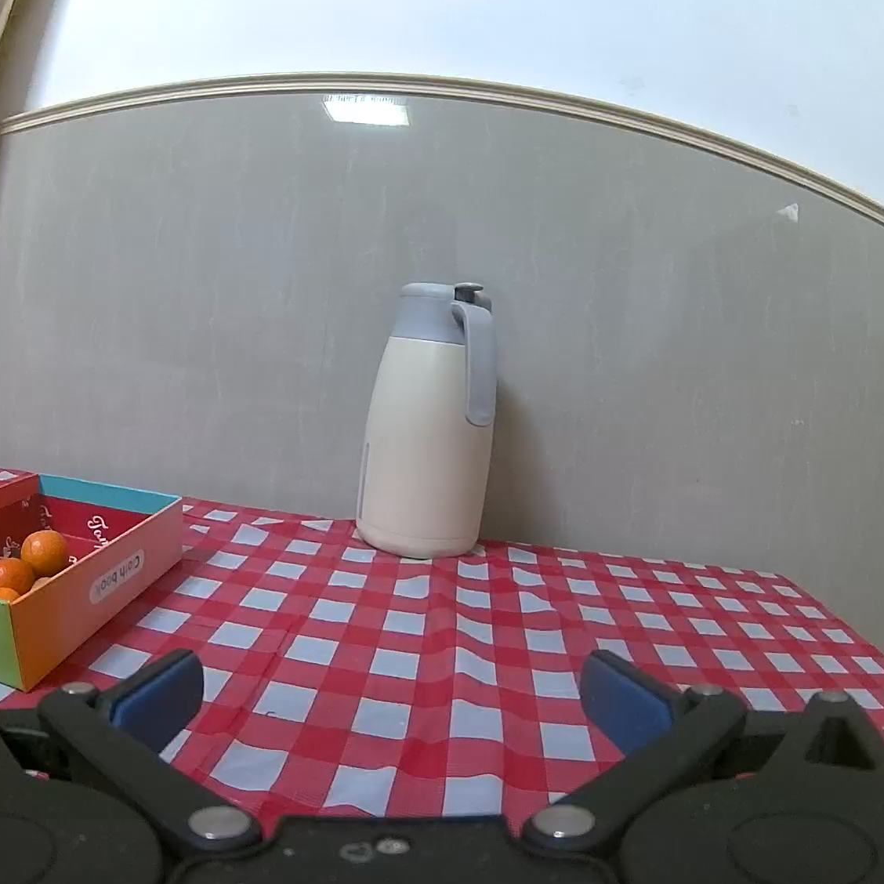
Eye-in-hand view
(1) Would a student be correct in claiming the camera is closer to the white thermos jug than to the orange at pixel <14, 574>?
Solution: no
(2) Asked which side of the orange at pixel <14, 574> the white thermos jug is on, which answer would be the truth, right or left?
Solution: right
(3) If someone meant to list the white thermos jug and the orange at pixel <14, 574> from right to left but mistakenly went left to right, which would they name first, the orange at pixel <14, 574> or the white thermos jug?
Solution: the orange
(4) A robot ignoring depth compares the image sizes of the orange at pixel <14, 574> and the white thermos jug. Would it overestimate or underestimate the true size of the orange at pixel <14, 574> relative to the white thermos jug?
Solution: overestimate
